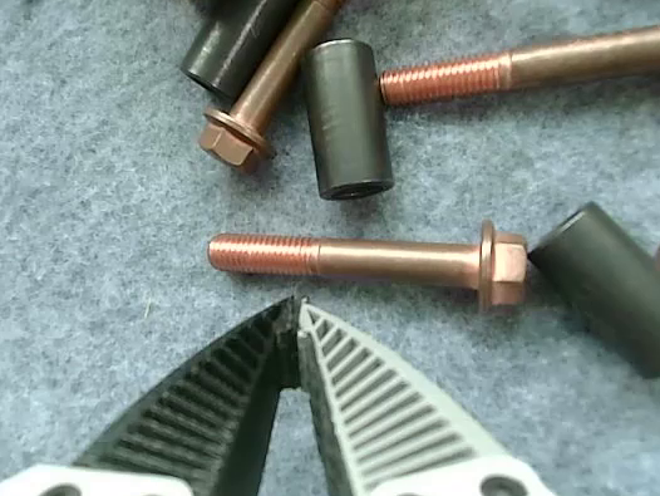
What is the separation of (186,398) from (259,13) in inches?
3.61

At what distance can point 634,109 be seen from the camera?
13.2cm

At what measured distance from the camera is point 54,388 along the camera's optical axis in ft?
0.51

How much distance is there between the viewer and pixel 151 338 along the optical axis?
0.496ft

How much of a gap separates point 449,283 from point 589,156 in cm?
4.4

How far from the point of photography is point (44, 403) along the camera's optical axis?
0.16 metres

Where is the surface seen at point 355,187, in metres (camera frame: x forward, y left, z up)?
(0.128, -0.006, 0.014)

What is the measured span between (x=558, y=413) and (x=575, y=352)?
0.01m

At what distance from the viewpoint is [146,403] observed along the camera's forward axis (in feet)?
0.31

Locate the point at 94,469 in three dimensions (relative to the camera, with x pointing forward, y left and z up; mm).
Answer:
(79, 33, -31)

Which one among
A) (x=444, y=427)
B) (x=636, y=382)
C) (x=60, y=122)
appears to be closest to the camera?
(x=444, y=427)

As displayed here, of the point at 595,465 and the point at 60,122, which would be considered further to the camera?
the point at 60,122

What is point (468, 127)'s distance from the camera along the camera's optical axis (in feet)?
0.46

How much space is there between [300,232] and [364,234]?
0.65 inches

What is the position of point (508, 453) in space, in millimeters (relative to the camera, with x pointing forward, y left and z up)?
(83, -25, -29)

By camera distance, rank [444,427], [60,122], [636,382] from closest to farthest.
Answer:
[444,427]
[636,382]
[60,122]

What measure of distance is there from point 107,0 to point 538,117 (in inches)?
4.85

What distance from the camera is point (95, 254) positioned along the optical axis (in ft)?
0.51

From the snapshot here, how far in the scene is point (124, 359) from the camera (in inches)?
5.99

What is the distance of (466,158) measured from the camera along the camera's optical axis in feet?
0.45

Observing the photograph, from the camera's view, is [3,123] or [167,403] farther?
[3,123]

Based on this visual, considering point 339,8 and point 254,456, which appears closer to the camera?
point 254,456

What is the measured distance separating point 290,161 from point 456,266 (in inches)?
2.01
